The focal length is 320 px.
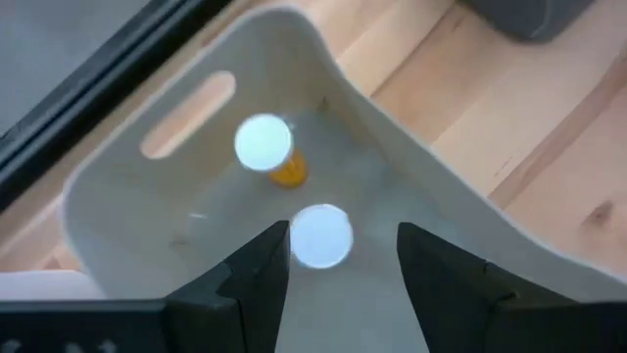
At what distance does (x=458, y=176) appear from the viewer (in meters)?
0.142

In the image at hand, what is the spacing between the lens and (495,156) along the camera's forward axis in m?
0.193

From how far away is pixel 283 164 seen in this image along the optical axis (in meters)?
0.149

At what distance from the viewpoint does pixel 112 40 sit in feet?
0.809

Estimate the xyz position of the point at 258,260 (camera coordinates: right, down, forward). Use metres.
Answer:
(-0.014, 0.019, 0.076)

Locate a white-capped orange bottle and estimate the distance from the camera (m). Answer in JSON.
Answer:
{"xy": [322, 235], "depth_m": 0.137}

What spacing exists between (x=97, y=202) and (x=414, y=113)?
0.185 meters

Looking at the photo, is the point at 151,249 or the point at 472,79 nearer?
the point at 151,249

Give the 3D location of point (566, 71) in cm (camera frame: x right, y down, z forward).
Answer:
(15.8, -6.9, 19.9)

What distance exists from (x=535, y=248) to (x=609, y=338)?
0.107 metres

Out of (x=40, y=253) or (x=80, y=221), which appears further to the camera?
(x=40, y=253)

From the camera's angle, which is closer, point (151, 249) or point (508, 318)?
point (508, 318)

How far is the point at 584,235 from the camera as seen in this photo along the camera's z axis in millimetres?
177

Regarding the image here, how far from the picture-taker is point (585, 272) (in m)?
0.116

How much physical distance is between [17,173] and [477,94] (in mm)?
327

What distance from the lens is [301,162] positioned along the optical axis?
0.617ft

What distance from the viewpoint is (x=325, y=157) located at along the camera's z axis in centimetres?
20.8

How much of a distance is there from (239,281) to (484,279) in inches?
2.00
